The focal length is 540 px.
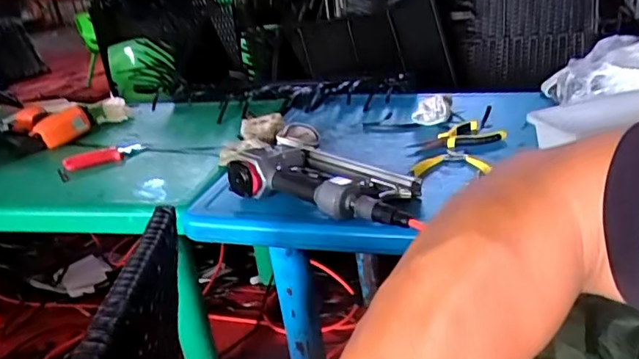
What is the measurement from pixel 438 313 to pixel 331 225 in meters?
0.47

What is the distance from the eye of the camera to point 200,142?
110.7 cm

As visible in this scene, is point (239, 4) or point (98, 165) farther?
point (239, 4)

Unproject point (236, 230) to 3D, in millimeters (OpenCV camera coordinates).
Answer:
(-112, 70, 737)

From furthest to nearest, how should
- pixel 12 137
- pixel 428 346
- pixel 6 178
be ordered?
pixel 12 137 > pixel 6 178 > pixel 428 346

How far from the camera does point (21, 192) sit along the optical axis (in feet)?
3.24

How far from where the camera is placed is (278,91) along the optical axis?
119.7 cm

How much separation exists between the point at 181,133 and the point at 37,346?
657 mm

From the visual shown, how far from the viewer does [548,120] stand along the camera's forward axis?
0.80 m

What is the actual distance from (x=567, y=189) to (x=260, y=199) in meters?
0.57

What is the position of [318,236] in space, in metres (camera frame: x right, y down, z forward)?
(-0.002, 0.074, 0.703)

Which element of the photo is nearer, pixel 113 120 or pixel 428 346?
pixel 428 346

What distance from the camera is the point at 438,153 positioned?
87.0 cm

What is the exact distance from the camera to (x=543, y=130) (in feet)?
2.54

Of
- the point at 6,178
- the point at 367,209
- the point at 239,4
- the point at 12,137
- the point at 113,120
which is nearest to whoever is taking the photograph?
the point at 367,209

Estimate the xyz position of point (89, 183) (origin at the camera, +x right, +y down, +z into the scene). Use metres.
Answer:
(-0.420, 0.007, 1.000)

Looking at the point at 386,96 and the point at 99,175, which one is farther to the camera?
the point at 386,96

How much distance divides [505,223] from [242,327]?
116.4cm

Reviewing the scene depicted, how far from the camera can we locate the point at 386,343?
8.91 inches

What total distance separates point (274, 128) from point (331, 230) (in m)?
0.32

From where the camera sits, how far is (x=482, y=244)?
236 millimetres

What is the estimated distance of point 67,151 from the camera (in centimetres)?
115.9

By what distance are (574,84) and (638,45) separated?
11.9 cm
